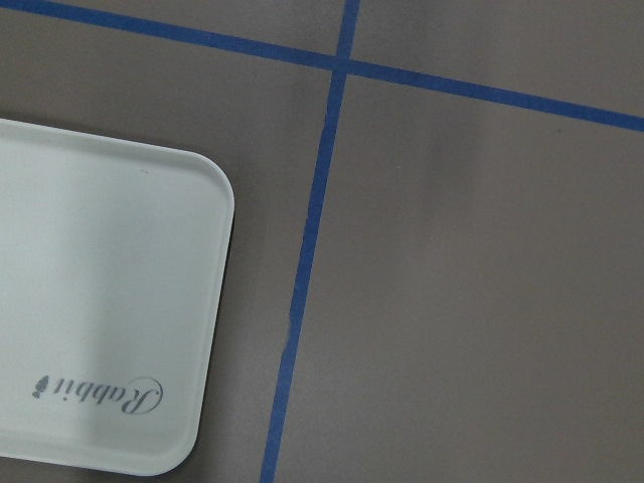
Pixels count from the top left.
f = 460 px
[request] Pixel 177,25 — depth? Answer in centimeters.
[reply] 32.0 cm
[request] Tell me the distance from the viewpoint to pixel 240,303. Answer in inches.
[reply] 13.0 in
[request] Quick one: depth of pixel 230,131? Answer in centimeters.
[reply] 32.5 cm
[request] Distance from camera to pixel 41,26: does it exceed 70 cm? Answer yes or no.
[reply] No
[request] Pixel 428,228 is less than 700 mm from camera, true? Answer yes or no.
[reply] Yes
